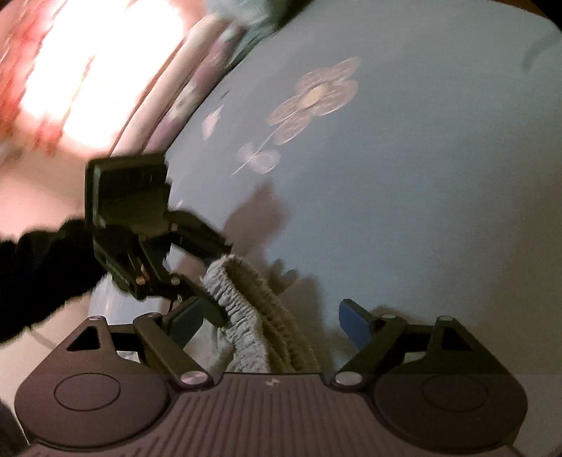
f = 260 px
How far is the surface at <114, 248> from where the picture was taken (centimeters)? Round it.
18 cm

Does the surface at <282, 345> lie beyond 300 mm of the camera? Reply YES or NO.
NO

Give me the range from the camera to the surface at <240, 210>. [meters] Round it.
0.31 m

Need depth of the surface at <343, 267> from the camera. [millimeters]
182 mm

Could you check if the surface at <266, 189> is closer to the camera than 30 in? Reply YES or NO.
YES

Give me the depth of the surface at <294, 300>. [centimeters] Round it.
20 cm

